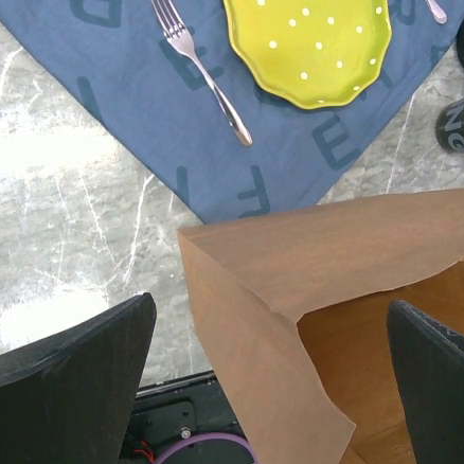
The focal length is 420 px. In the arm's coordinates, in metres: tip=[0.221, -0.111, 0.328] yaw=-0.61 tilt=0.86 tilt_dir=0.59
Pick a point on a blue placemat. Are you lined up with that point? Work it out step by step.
Blue placemat: pixel (104, 48)
Spot straight below the gripper: (168, 244)
Error right in the picture ≈ -0.057 m
Error up in the picture ≈ 0.190 m
Picture right, in the arm's axes = (cos(yaw), sin(yaw)) = (cos(-0.61), sin(-0.61)) = (0.820, -0.573)
Picture up, in the arm's axes = (-sin(yaw), cos(yaw)) = (0.573, 0.820)
Move = error right × picture right + error up × picture up = -0.057 × (0.820, -0.573) + 0.190 × (0.573, 0.820) = (0.062, 0.188) m
Target = tip + move = (0.221, -0.111) + (0.062, 0.188) = (0.283, 0.077) m
Length of the move = √(0.062² + 0.188²) = 0.198 m
Lined up (within 0.02 m)? 0.198 ≥ 0.02, so no
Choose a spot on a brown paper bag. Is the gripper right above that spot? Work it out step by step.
Brown paper bag: pixel (292, 290)
Spot straight below the gripper: (168, 244)
Error right in the picture ≈ 0.029 m
Error up in the picture ≈ -0.004 m
Picture right, in the arm's axes = (cos(yaw), sin(yaw)) = (cos(-0.61), sin(-0.61)) = (0.820, -0.573)
Picture up, in the arm's axes = (-sin(yaw), cos(yaw)) = (0.573, 0.820)
Move = error right × picture right + error up × picture up = 0.029 × (0.820, -0.573) + (-0.004) × (0.573, 0.820) = (0.021, -0.020) m
Target = tip + move = (0.221, -0.111) + (0.021, -0.020) = (0.242, -0.131) m
Length of the move = √(0.021² + (-0.020)²) = 0.029 m
Lined up (within 0.02 m)? 0.029 ≥ 0.02, so no
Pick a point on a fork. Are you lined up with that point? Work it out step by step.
Fork: pixel (175, 31)
Spot straight below the gripper: (168, 244)
Error right in the picture ≈ 0.009 m
Error up in the picture ≈ 0.216 m
Picture right, in the arm's axes = (cos(yaw), sin(yaw)) = (cos(-0.61), sin(-0.61)) = (0.820, -0.573)
Picture up, in the arm's axes = (-sin(yaw), cos(yaw)) = (0.573, 0.820)
Move = error right × picture right + error up × picture up = 0.009 × (0.820, -0.573) + 0.216 × (0.573, 0.820) = (0.131, 0.172) m
Target = tip + move = (0.221, -0.111) + (0.131, 0.172) = (0.352, 0.061) m
Length of the move = √(0.131² + 0.172²) = 0.216 m
Lined up (within 0.02 m)? 0.216 ≥ 0.02, so no
